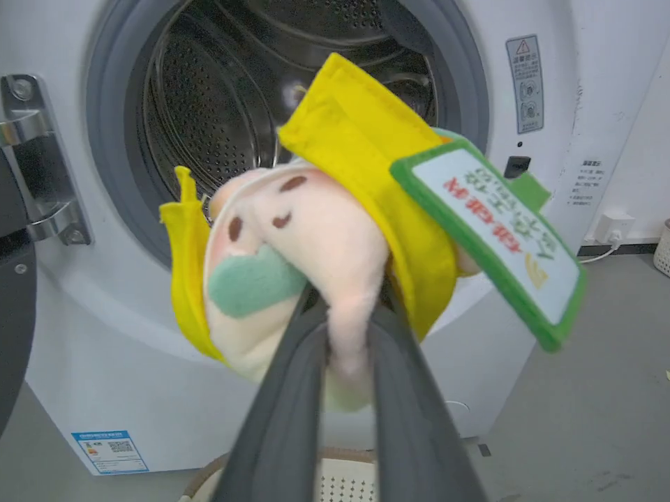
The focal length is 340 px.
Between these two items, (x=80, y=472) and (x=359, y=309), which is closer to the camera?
(x=359, y=309)

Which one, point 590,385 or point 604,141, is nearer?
point 604,141

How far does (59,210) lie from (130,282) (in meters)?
0.093

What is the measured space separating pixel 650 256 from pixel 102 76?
153.2 centimetres

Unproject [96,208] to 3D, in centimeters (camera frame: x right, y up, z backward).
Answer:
(-21.1, 3.7, -30.8)

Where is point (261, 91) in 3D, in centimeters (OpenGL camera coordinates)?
(-13.4, 28.8, -61.3)

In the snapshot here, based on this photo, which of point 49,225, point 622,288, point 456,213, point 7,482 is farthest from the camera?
point 622,288

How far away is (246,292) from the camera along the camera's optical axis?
98 millimetres

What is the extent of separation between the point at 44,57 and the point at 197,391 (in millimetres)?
357

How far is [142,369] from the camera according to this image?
38.8 centimetres

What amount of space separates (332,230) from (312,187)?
14 mm

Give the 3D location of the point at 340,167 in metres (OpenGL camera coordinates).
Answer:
(0.001, 0.021, -0.087)

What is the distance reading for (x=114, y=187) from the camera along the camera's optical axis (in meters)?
0.297

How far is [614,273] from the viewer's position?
3.296ft

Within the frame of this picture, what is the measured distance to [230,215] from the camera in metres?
0.104

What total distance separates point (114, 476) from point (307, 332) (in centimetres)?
63.8

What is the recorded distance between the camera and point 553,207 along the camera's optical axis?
0.326 meters

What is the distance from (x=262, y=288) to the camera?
0.319 feet

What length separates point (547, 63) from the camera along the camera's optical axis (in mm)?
270

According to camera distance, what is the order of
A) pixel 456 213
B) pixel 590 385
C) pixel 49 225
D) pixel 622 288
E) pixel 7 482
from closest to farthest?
pixel 456 213 < pixel 49 225 < pixel 7 482 < pixel 590 385 < pixel 622 288

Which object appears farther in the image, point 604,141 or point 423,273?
point 604,141

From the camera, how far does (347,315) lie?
0.079 m

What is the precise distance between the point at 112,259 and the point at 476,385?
470 millimetres
